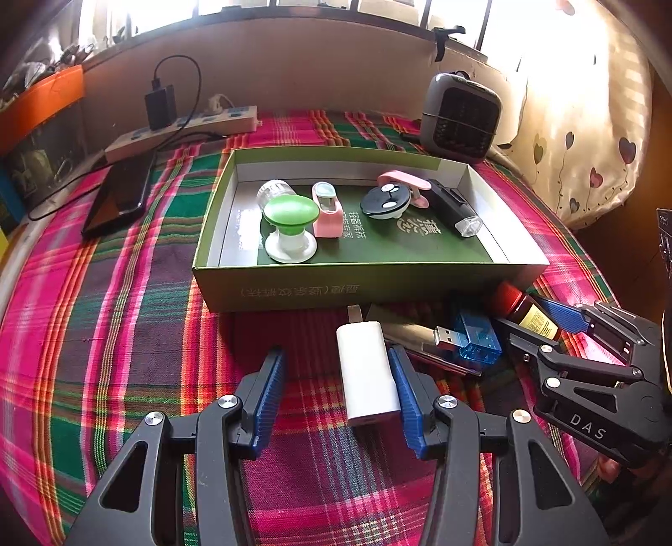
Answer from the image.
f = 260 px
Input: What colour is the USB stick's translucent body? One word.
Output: Blue
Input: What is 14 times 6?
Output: 14 times 6 is 84.
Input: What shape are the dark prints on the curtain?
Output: Heart-shaped balloons
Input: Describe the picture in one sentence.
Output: Robot grippers are over a plaid-covered table with an open box of small items, a phone, a power strip and other objects around it.
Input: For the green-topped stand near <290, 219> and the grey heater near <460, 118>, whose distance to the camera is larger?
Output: The grey heater
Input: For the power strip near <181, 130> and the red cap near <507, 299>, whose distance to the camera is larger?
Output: The power strip
